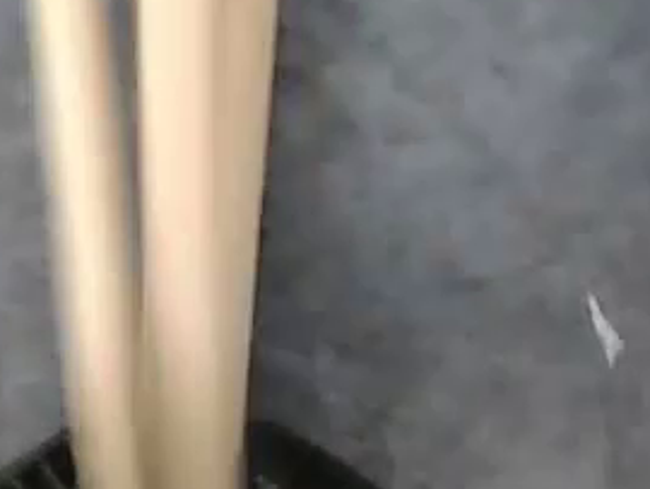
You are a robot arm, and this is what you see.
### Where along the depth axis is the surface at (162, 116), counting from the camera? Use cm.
It's 10.2 cm away.

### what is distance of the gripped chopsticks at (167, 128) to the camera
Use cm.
Looks like 10.3 cm.

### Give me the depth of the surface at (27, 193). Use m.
I'd say 0.115 m.

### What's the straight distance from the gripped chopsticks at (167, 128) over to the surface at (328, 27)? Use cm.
Around 2.0 cm.

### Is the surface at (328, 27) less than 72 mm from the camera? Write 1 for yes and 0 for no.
0

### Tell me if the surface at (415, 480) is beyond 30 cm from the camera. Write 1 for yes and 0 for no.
0

